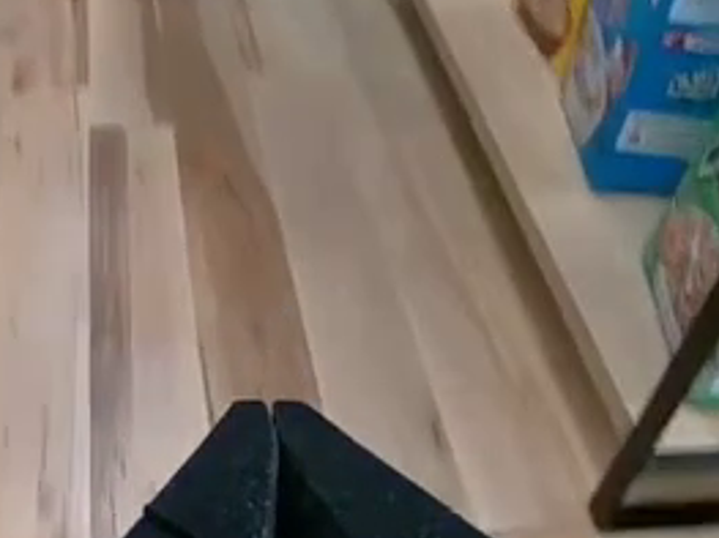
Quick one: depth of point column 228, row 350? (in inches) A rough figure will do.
14 inches
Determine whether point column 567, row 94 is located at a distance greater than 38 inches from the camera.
no
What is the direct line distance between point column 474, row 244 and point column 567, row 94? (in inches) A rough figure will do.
3 inches
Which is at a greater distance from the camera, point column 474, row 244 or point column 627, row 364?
point column 474, row 244
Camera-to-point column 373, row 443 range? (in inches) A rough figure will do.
13 inches
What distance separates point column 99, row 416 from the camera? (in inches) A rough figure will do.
13 inches
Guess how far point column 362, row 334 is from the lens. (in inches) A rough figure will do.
14 inches
